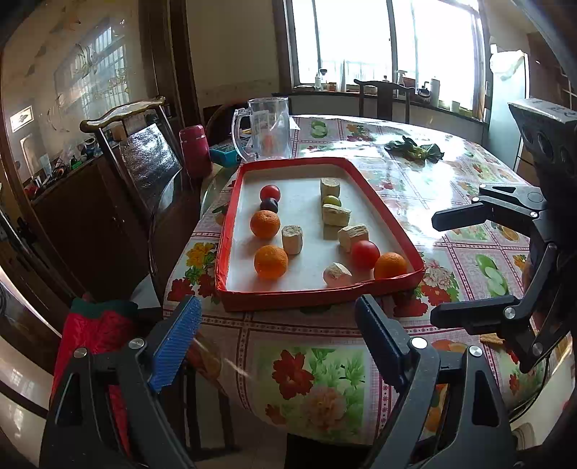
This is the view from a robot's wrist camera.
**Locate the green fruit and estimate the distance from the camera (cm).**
(x=331, y=200), 30.3 cm

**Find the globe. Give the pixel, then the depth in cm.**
I can't spot any globe.

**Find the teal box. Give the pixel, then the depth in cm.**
(x=224, y=153), 47.5 cm

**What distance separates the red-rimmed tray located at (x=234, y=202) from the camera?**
Approx. 31.9 cm.

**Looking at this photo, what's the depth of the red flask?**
Approx. 50.4 cm.

